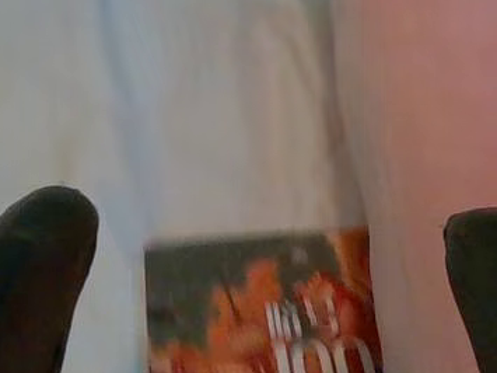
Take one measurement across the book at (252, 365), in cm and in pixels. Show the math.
Physical size ≈ 9.7 cm
Edge pixels: (150, 370), (381, 359)
Size in the image = √((381 − 150)² + (370 − 359)²) = 231 px
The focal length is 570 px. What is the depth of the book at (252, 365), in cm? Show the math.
Distance from the camera = focal length × physical size ÷ size in the image = 570 × 9.7 ÷ 231 = 23.9 cm
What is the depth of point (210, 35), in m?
0.339
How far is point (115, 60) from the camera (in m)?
0.326
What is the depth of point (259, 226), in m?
0.273
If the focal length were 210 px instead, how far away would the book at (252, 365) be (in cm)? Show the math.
Distance from the camera = focal length × physical size ÷ size in the image = 210 × 9.7 ÷ 231 = 8.8 cm
